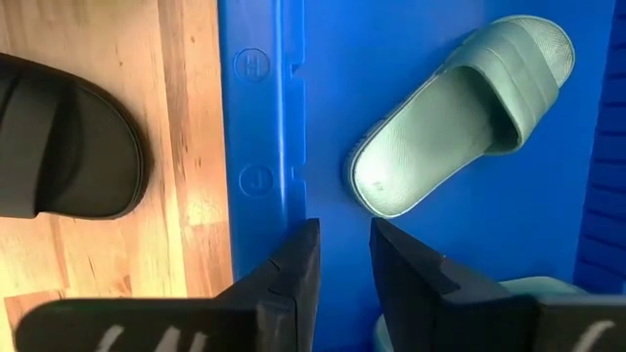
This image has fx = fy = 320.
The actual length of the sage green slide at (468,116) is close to 0.252 meters.
